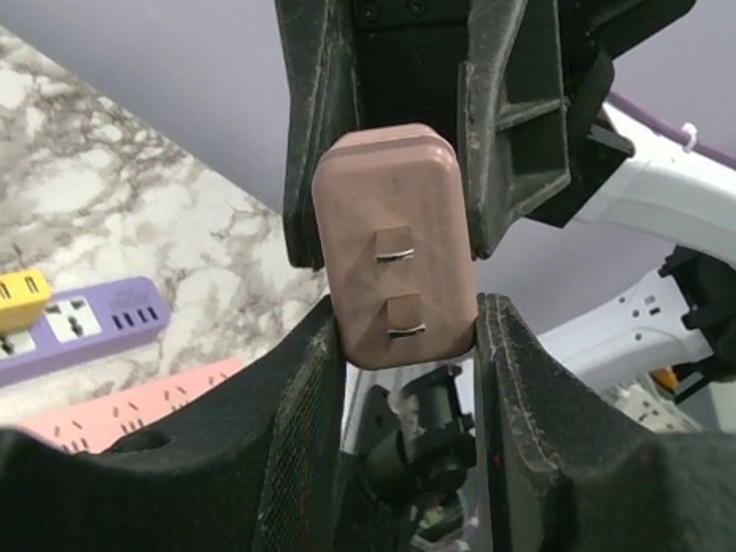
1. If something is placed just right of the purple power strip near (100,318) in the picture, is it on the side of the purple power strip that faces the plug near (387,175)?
yes
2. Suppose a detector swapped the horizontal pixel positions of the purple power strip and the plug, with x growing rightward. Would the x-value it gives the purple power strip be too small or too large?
too large
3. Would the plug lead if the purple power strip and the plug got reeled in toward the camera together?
yes
